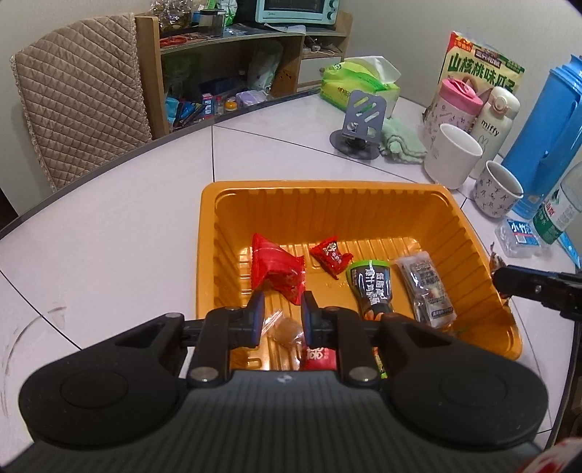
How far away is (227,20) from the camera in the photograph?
0.833 meters

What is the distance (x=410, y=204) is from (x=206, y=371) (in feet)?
0.928

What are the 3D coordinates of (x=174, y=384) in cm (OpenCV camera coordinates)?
(-2.6, 3.7, 5.4)

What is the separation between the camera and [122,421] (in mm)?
38

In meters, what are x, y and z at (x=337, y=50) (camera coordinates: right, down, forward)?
(0.254, -0.858, 1.073)

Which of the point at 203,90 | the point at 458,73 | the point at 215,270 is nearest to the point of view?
the point at 215,270

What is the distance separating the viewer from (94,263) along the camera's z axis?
0.243 metres

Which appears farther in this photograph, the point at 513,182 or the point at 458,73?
the point at 458,73

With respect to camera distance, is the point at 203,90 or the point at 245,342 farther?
the point at 203,90

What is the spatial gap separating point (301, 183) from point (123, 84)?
0.827 meters

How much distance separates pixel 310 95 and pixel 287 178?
12.01 inches

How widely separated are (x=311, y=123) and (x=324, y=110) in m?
0.072

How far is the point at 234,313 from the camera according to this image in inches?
4.02

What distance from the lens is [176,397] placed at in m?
0.049

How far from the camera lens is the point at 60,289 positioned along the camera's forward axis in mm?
215

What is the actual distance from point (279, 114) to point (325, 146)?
12.1 cm

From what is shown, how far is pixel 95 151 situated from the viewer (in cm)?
75.6

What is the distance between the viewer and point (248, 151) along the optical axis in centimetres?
38.8

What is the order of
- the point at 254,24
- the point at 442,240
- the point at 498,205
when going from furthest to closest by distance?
1. the point at 254,24
2. the point at 498,205
3. the point at 442,240

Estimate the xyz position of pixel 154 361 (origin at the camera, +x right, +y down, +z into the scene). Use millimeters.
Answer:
(-35, 36, 61)

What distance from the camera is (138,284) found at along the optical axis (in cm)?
23.9

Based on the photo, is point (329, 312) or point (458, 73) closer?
point (329, 312)

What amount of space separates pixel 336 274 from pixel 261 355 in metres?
0.111
